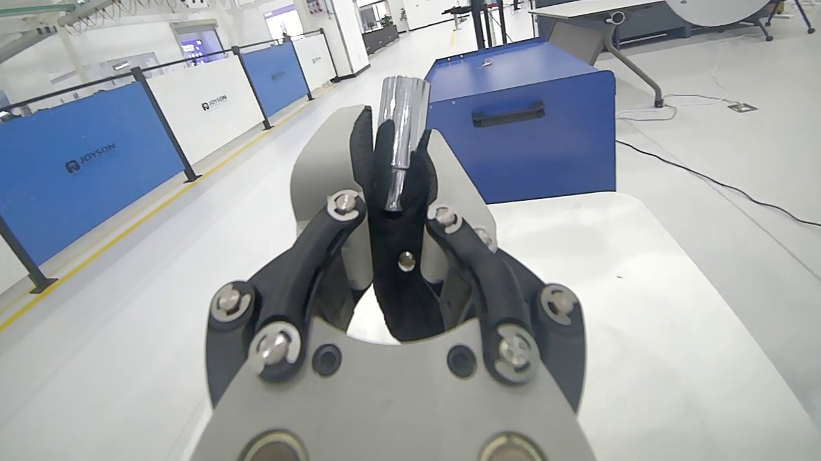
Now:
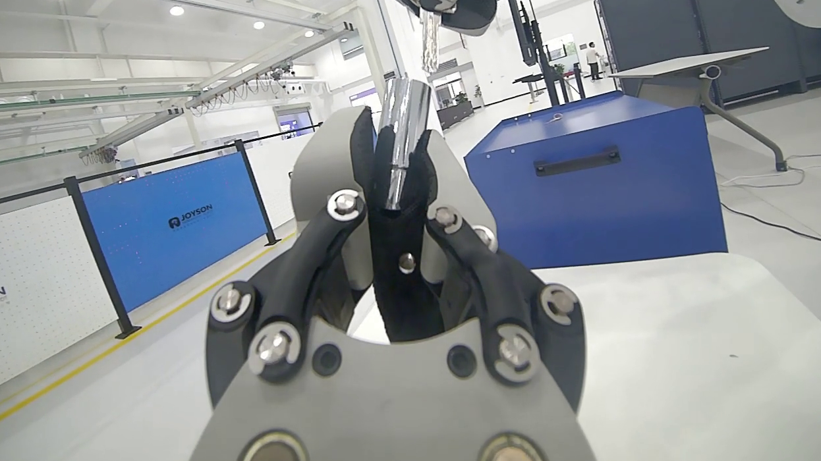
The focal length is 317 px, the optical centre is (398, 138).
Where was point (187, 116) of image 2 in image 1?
[62, 36]
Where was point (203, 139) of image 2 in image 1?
[86, 63]
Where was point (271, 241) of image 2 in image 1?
[191, 177]
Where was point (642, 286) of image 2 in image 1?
[552, 219]
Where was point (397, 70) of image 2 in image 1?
out of view
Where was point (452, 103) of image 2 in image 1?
[377, 26]
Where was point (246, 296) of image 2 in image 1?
on the gripper
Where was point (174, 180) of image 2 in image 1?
[63, 118]
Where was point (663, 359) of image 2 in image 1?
[568, 280]
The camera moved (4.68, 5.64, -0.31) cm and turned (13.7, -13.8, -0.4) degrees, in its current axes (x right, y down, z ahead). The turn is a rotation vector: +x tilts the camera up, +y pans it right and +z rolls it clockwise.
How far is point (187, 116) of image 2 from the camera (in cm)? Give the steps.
Same point in image 1: (62, 36)
Lens distortion: too large to triangulate
Depth by eye ~ 621.6 cm
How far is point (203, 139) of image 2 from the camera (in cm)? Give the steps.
Same point in image 1: (86, 63)
Lens distortion: too large to triangulate
Depth by eye ~ 621.9 cm
